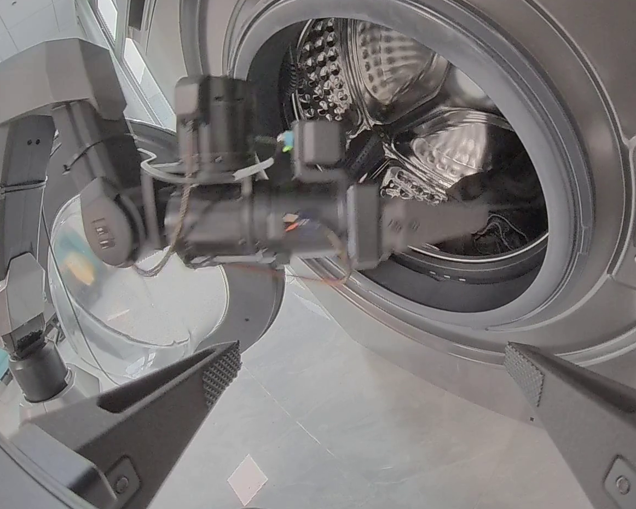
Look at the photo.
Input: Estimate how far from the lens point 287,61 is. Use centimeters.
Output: 22.9cm.
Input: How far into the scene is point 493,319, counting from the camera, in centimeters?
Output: 21.6cm.
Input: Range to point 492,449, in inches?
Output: 15.1in.
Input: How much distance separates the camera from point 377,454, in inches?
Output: 19.2in.
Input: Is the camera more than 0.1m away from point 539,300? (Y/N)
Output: Y.
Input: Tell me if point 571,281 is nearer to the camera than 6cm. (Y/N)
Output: N.
